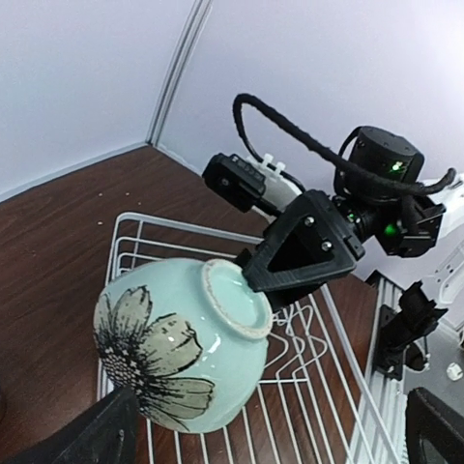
(1) which way to nudge the arm for the flower-painted bowl at x=184, y=328, left or right
Solution: left
(2) how far do I still have to push forward to be even with the flower-painted bowl at x=184, y=328
Give it in inches. Leave out the unit.
Solution: 2.3
(3) In the gripper's own coordinates, how far up or down is the rack at x=310, y=411 from its approach axis, in inches?
Solution: 12.3 down
(4) Quick check: fingertips to the rack at x=310, y=411, along the approach axis, how far, in inches? Leave out the unit.
Solution: 8.9
(5) Is the rack at x=310, y=411 positioned to the left or right of the gripper in this frame?
Solution: right
